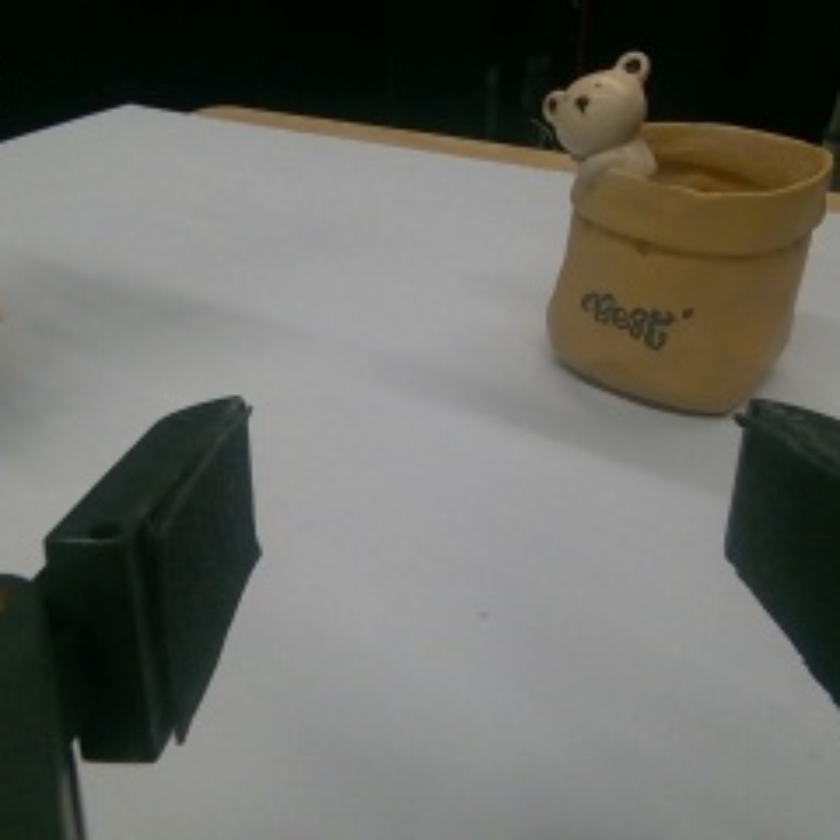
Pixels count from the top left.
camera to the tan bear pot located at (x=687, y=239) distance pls It's roughly 22.2 cm from the lens.
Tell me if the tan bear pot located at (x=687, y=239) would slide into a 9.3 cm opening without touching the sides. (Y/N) Y.
